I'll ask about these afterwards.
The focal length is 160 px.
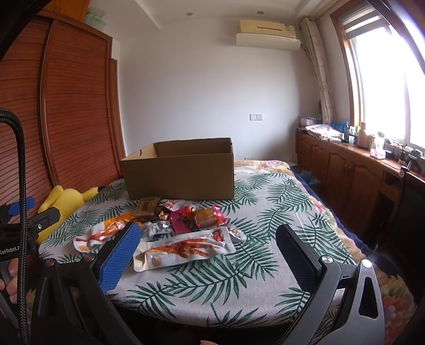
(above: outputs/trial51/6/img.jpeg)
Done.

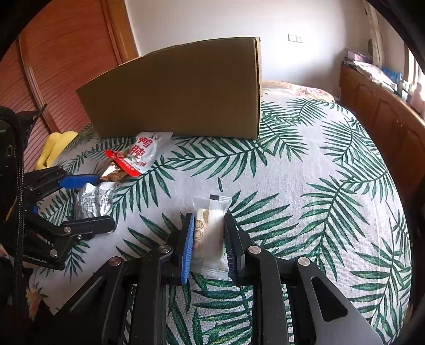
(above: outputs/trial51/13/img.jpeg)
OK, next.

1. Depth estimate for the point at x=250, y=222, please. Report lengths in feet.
0.4
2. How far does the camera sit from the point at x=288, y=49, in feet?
4.0
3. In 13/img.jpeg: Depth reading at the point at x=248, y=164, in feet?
0.6
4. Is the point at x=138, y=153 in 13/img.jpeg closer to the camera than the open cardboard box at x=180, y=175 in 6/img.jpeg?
Yes.
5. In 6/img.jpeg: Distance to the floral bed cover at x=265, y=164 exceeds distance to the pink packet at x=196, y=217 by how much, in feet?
3.6
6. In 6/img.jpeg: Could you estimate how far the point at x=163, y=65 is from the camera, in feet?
5.9
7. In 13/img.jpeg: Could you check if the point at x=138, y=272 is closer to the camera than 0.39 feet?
Yes.
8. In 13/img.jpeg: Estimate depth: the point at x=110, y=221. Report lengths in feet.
0.4
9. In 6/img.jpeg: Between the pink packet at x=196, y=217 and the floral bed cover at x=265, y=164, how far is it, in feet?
4.0
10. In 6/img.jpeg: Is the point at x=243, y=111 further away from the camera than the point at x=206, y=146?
Yes.
